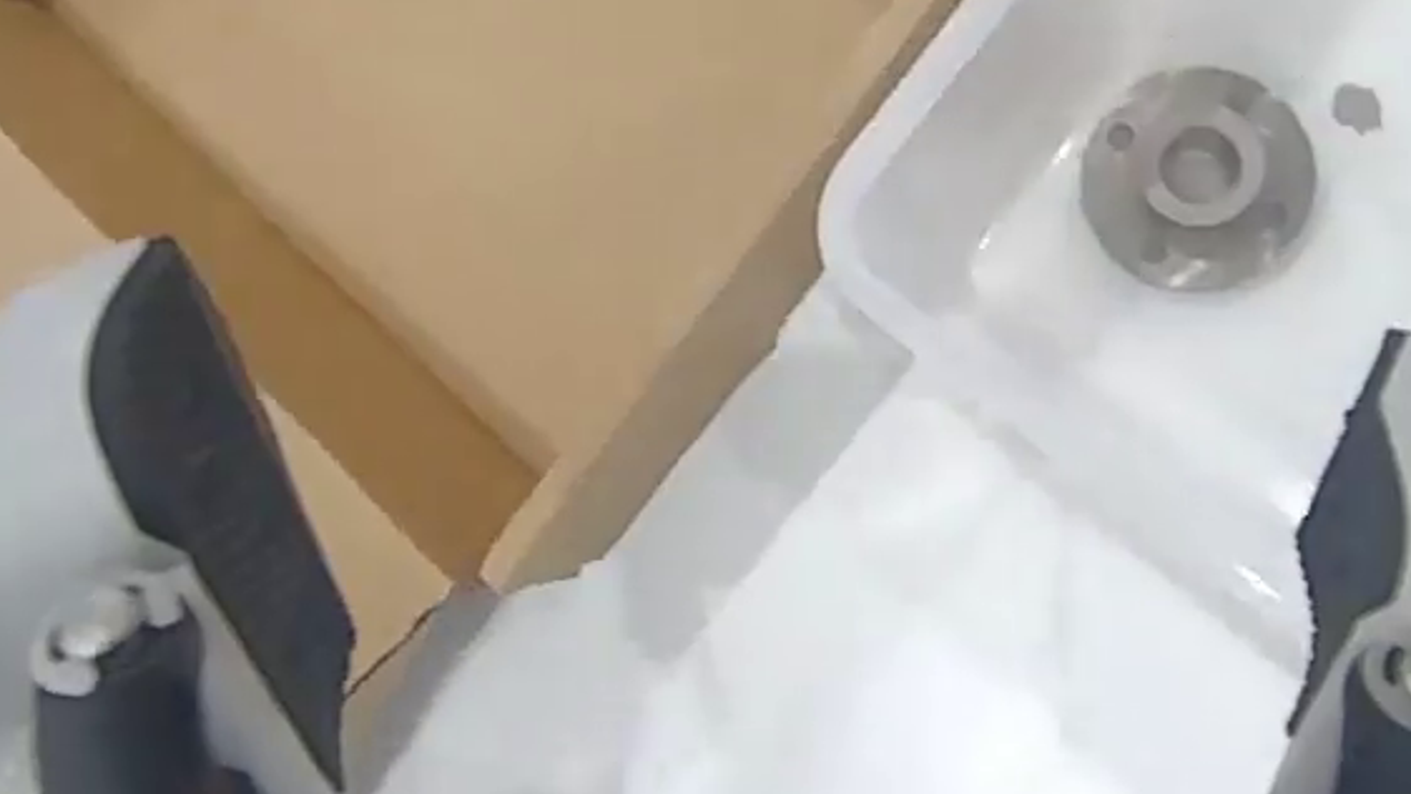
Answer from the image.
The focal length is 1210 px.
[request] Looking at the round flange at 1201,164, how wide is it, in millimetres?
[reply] ~55 millimetres
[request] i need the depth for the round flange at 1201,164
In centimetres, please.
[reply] ~28.5 centimetres
